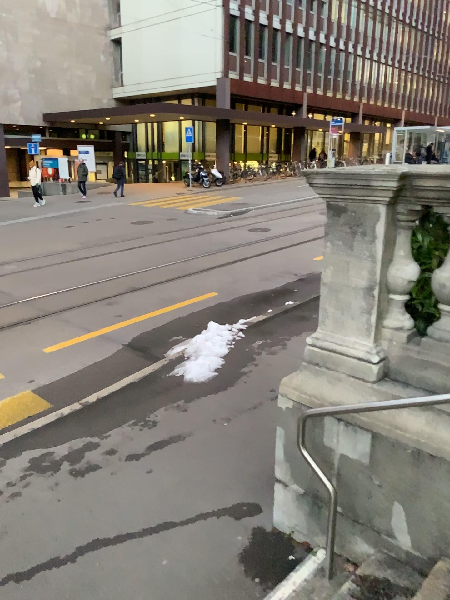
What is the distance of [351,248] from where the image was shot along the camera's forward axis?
2.52 metres

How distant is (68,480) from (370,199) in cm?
283

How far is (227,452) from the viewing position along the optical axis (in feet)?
12.4

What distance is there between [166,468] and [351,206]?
7.69ft

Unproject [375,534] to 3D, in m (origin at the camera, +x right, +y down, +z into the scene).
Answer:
(0.78, 1.25, 2.56)

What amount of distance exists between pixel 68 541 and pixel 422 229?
8.91 ft

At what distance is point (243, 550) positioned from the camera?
2881 millimetres

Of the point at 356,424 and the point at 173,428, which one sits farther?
the point at 173,428

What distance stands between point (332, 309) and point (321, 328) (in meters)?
0.13

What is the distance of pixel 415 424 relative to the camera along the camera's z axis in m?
2.35

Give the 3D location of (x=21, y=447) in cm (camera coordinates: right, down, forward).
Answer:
(-165, 125, 402)

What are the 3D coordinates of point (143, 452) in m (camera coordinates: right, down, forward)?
(-0.63, 1.24, 3.86)

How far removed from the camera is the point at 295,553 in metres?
2.79

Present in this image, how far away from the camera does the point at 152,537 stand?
3012mm

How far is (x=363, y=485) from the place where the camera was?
2566 millimetres

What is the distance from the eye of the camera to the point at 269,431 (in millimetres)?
4035

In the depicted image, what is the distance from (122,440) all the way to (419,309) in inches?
103

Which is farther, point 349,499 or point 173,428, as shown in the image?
point 173,428

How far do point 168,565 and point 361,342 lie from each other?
1660 millimetres

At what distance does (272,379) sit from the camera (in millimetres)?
4992
